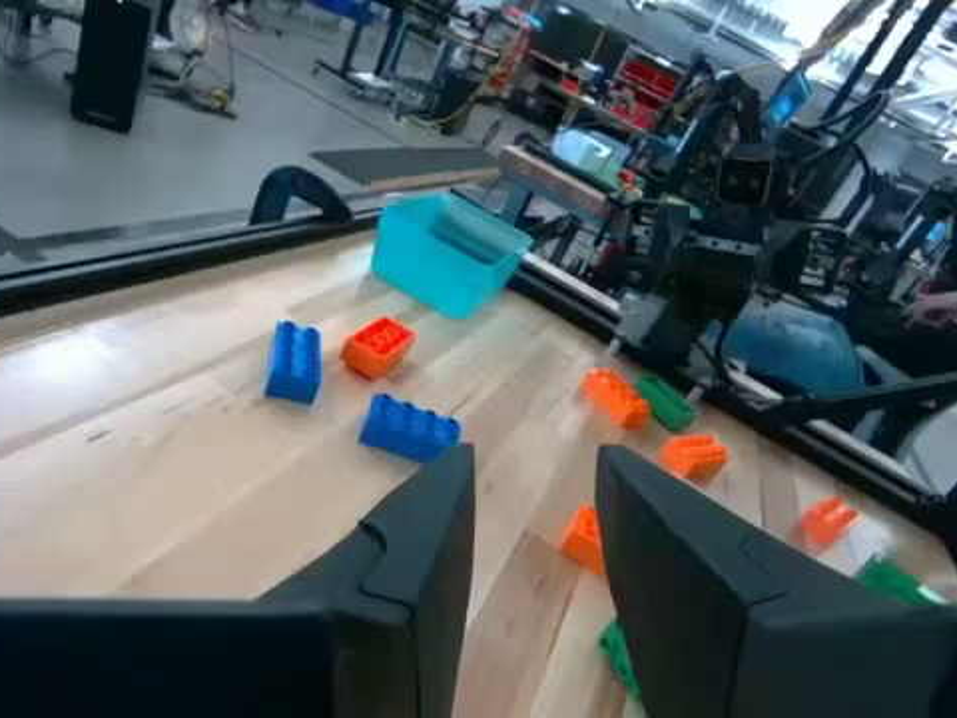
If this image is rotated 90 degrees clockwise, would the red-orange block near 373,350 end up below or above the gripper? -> Above
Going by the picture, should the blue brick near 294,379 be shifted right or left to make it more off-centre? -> Left
